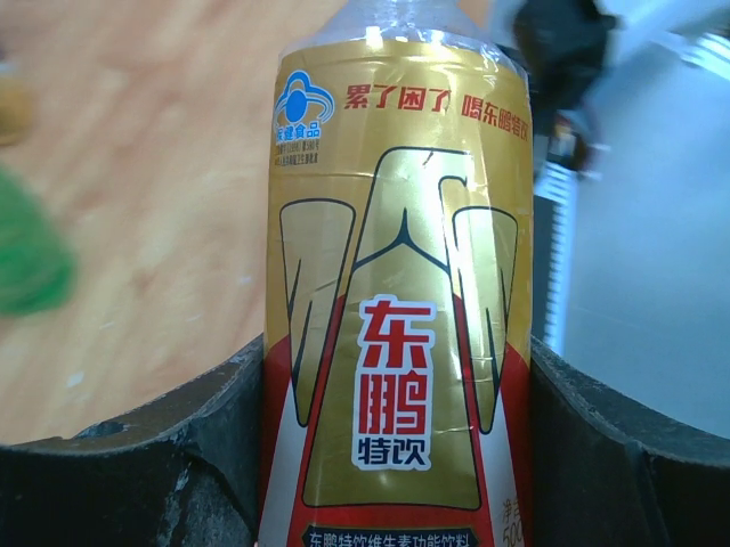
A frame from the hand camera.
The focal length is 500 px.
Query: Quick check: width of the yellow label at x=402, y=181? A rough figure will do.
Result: I'd put it at 6 cm.
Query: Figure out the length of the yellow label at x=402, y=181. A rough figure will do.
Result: I'd put the yellow label at x=402, y=181 at 9 cm.
